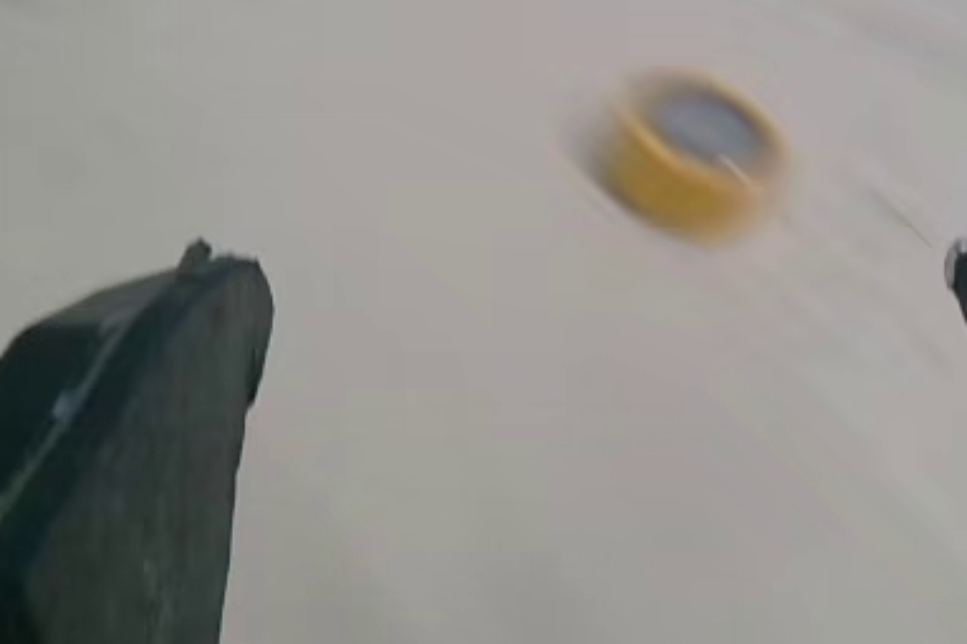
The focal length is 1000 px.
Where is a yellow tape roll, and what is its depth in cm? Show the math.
Pixel: (695, 155)
Opposite edges: (620, 116), (768, 198)
Size in the image = sqrt((768 - 620)**2 + (198 - 116)**2) = 169 px
Actual size ~ 4.4 cm
Distance from the camera = focal length * actual size / size in the image = 1000 * 4.4 / 169 = 26.0 cm
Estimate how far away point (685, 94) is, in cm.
28.0
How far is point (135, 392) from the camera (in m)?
0.066
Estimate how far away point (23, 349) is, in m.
0.069
